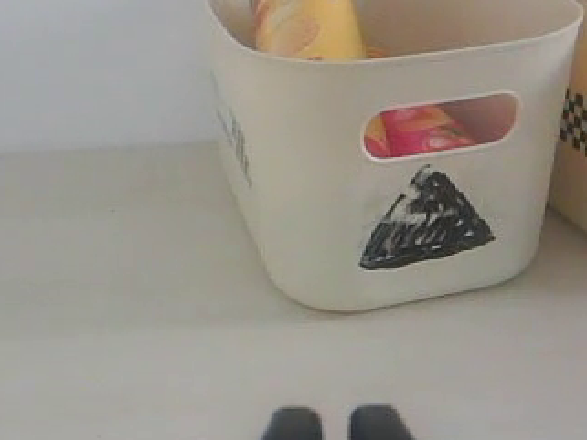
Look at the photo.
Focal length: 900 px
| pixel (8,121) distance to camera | 68 cm |
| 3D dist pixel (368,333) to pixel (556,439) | 11 cm |
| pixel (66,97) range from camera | 67 cm |
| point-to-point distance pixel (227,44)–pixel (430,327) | 18 cm |
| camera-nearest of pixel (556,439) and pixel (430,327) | pixel (556,439) |
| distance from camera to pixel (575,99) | 50 cm |
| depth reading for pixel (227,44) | 43 cm |
